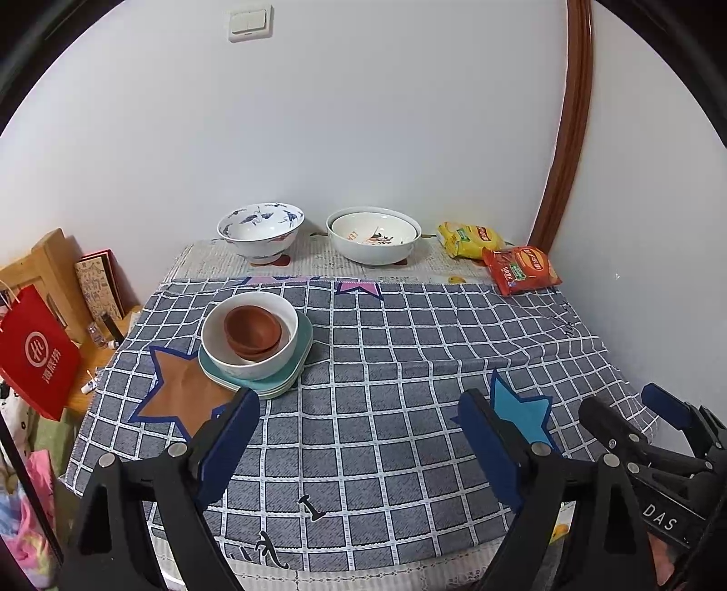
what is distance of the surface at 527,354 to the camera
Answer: 38.2 centimetres
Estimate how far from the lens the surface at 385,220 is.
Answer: 62.0 centimetres
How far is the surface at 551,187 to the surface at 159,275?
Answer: 114.9 centimetres
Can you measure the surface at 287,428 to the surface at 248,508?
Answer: 10.4 centimetres
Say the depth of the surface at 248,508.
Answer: 22.0 centimetres
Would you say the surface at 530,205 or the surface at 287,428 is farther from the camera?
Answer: the surface at 530,205
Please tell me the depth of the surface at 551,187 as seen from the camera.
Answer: 59.6 centimetres
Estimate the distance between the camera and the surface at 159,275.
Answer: 64.6 centimetres
